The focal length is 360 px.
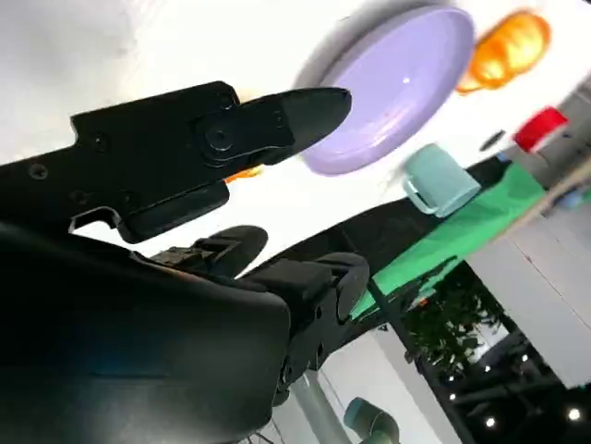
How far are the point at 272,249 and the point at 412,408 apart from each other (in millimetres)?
2034

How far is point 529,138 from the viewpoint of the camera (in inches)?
28.89

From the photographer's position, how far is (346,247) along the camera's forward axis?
0.91 meters

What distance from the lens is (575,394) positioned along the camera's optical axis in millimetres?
3660

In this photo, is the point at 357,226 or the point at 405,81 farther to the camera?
the point at 357,226

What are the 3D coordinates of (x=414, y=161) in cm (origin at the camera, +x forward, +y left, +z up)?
(57.5, -18.8, 10.2)

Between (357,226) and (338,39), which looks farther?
(357,226)

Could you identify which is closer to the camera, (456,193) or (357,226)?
(456,193)

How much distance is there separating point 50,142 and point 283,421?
1.80m

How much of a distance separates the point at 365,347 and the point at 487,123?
191.8cm

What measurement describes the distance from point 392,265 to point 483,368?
414.3 centimetres

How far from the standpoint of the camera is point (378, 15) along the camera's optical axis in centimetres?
29.7

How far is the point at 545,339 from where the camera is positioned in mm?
2349

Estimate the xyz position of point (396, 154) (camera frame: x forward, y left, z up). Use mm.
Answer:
(535, -149, 104)

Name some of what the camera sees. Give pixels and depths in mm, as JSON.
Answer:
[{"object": "plate", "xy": [406, 83], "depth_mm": 388}]

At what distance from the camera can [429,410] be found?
2252 millimetres

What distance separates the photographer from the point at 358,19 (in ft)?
0.95

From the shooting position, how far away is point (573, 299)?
84.28 inches
